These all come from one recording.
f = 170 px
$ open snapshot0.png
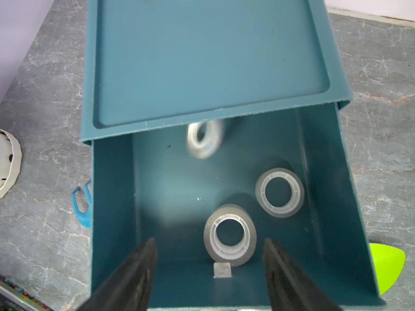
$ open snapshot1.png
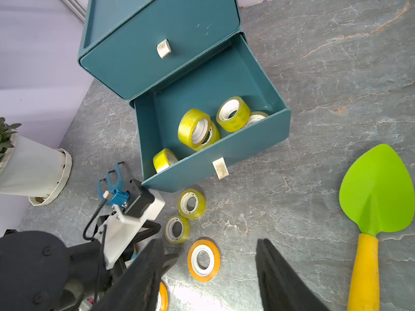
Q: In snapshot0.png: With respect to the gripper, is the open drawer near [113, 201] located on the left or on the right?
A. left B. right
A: A. left
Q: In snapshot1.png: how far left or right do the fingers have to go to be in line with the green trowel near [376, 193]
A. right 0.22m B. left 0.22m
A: A. right 0.22m
